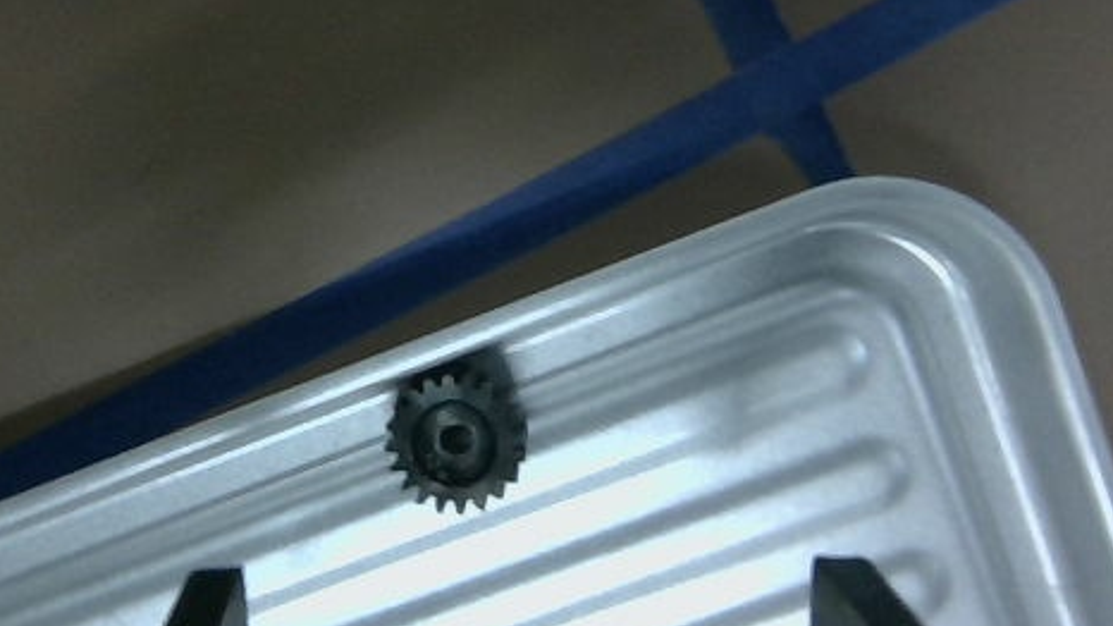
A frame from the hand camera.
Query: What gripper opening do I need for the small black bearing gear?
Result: around 2.1 centimetres
